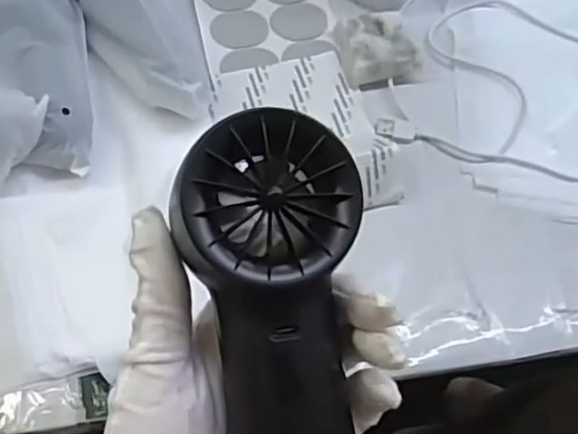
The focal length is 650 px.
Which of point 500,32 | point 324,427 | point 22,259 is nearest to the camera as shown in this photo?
point 324,427

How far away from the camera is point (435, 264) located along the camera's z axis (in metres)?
0.447

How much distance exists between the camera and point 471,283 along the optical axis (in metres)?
0.444

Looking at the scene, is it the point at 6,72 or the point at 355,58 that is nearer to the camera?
the point at 6,72

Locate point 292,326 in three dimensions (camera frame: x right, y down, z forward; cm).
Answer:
(0.1, 3.5, 20.8)

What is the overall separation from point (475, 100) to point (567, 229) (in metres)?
0.122

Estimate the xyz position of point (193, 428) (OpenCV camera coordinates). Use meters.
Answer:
(-0.031, 0.068, 0.205)

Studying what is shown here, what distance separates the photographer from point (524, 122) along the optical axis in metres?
0.510

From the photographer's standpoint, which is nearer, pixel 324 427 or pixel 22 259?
pixel 324 427

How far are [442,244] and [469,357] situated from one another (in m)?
0.080

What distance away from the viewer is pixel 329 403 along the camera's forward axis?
21.3cm

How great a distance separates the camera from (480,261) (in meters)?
0.450

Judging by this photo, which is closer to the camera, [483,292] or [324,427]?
[324,427]

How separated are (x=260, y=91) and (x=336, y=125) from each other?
0.212 ft

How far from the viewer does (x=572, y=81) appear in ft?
1.759

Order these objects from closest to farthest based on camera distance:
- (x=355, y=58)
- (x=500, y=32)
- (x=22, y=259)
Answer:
(x=22, y=259) < (x=355, y=58) < (x=500, y=32)

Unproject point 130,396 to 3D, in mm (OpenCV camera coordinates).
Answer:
(-51, 58, 204)

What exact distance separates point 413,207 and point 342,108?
95 mm

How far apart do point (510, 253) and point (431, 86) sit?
148mm

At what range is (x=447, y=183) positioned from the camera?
478 mm

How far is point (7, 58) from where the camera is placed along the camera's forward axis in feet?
1.446

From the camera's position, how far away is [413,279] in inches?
17.35
